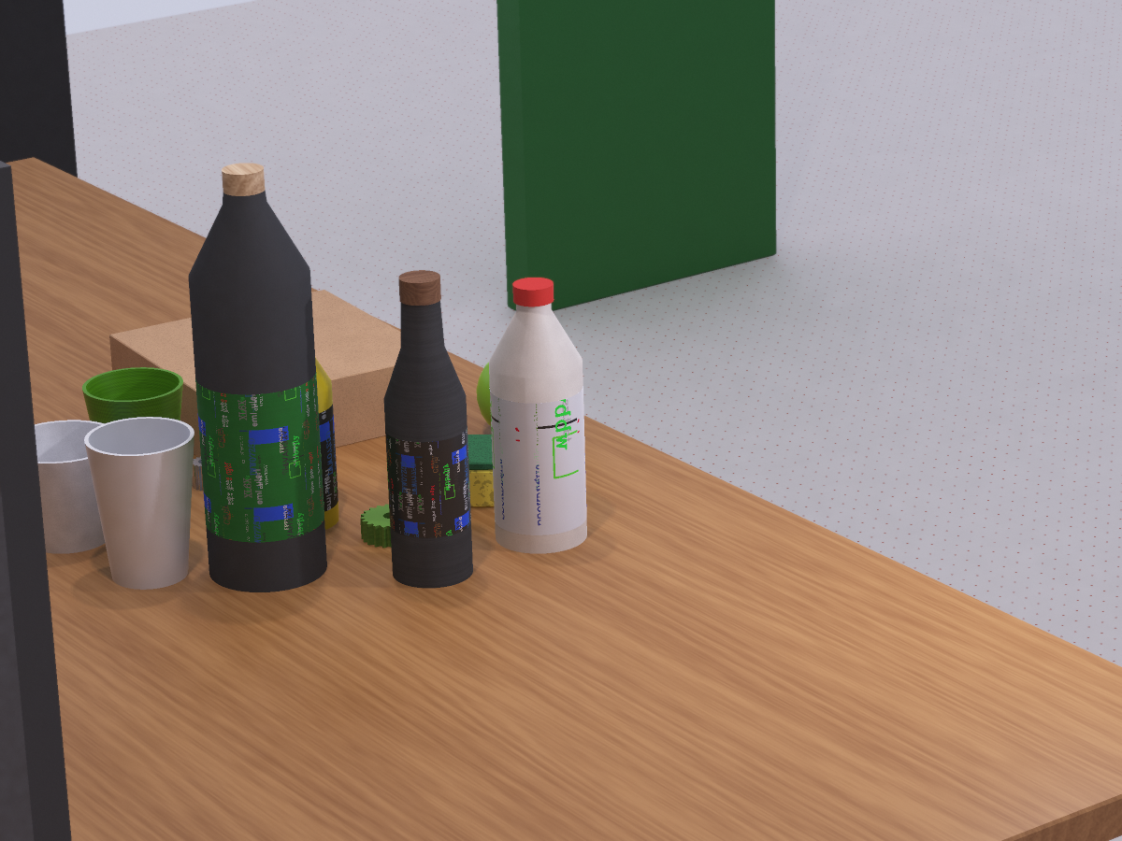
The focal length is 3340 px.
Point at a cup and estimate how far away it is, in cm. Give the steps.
Location: (144, 497)
Edges: (139, 418), (139, 589)
Apparent size = 589 − 418 = 171 px
Actual size ≈ 12.9 cm
Distance = focal length × actual size ÷ apparent size = 3340 × 12.9 ÷ 171 = 252.0 cm
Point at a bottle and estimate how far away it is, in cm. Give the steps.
Location: (538, 429)
Edges: (532, 277), (541, 552)
Apparent size = √((541 − 532)² + (552 − 277)²) = 275 px
Actual size ≈ 20.8 cm
Distance = focal length × actual size ÷ apparent size = 3340 × 20.8 ÷ 275 = 252.6 cm
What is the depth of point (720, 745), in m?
2.19
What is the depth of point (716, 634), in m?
2.36
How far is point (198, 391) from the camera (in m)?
2.42
